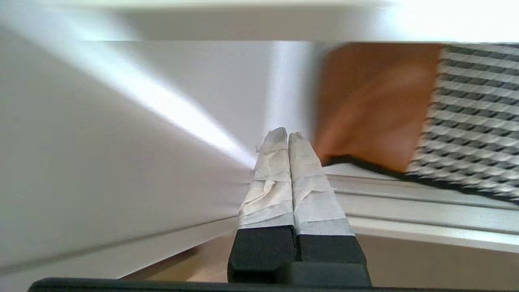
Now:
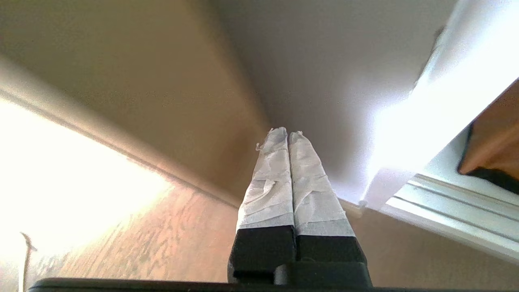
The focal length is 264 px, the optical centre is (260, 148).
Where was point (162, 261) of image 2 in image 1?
out of view
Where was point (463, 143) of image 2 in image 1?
[320, 124]
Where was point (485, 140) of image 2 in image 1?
[329, 124]
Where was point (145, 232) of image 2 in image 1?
out of view
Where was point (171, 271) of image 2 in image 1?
out of view
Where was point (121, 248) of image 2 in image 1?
out of view
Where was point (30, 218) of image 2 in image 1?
out of view
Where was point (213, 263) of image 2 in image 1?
out of view
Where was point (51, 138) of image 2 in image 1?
out of view
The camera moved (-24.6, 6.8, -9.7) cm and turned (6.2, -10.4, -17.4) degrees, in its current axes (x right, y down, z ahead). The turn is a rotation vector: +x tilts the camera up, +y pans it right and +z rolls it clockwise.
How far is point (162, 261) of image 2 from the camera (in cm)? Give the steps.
Match in image 1: out of view, so can't triangulate
Depth by eye: about 74.4 cm
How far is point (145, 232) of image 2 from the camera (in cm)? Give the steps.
Match in image 1: out of view, so can't triangulate
Depth by eye: about 78.8 cm
